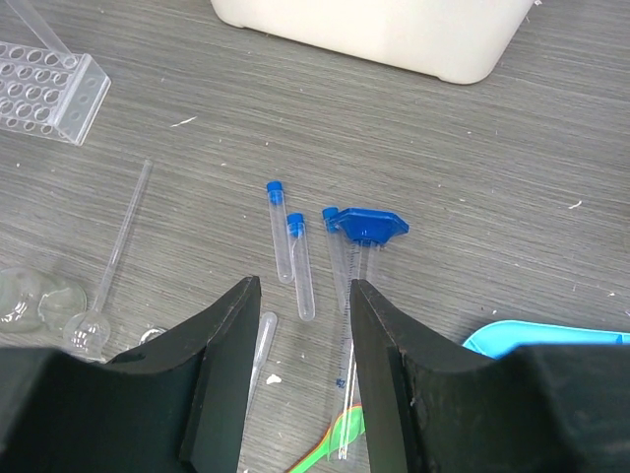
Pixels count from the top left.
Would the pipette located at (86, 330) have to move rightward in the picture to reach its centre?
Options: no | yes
yes

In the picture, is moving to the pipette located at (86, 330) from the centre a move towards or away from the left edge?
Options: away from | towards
towards

